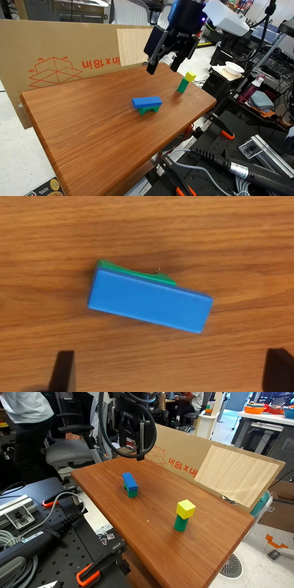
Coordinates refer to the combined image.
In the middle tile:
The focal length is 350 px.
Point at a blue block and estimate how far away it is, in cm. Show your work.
Location: (150, 301)
Edge pixels: (92, 286), (207, 316)
Size in pixels = sqrt((207 - 92)^2 + (316 - 286)^2) = 119 px
Real size ≈ 8.7 cm
Depth = focal length * real size / size in pixels = 350 * 8.7 / 119 = 25.6 cm
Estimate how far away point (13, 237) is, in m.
0.264
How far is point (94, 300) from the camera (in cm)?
24.4
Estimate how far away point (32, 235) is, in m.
0.265
